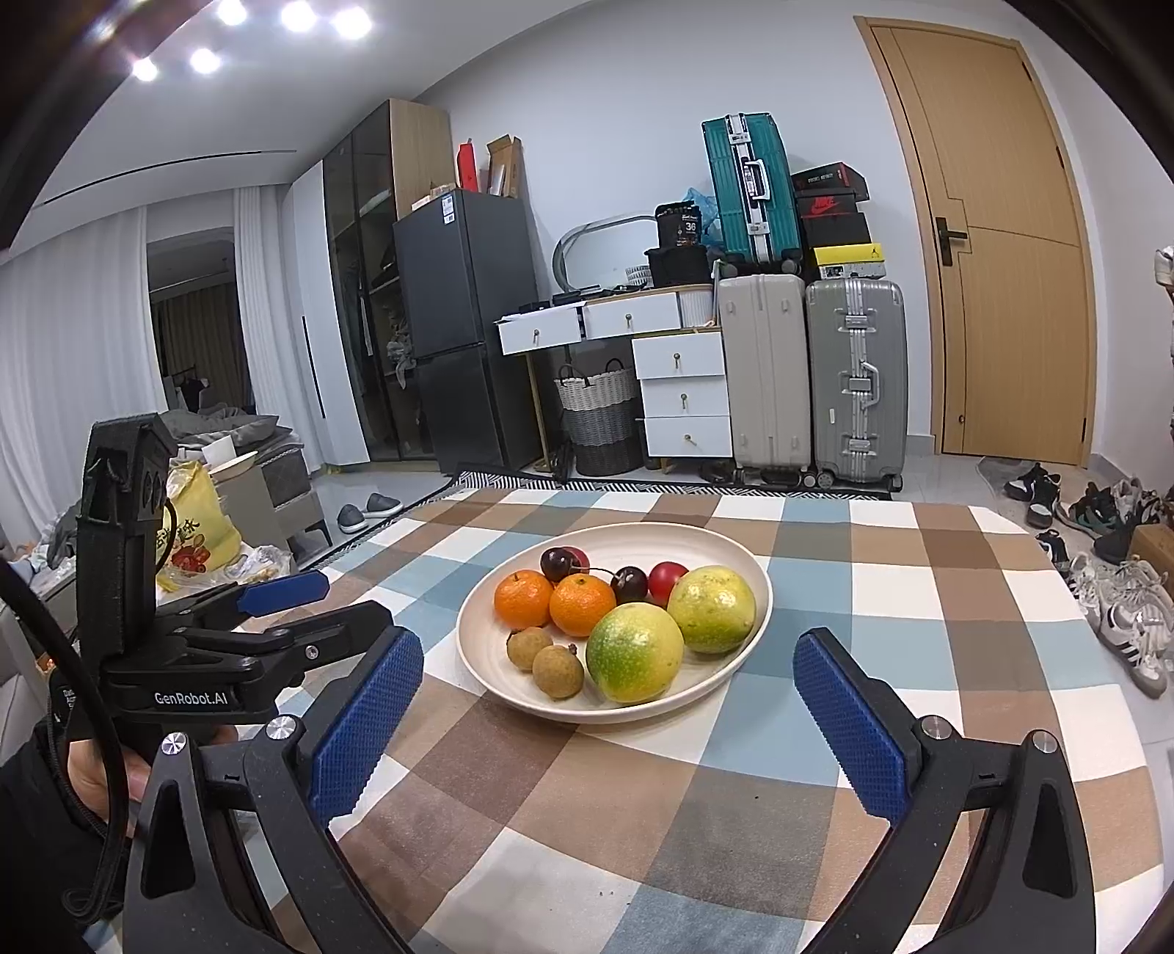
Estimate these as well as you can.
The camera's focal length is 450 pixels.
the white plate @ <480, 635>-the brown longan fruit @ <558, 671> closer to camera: brown longan fruit
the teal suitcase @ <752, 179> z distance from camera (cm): 122.1
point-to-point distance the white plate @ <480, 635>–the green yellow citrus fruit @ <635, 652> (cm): 12.2
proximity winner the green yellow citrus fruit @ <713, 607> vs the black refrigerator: green yellow citrus fruit
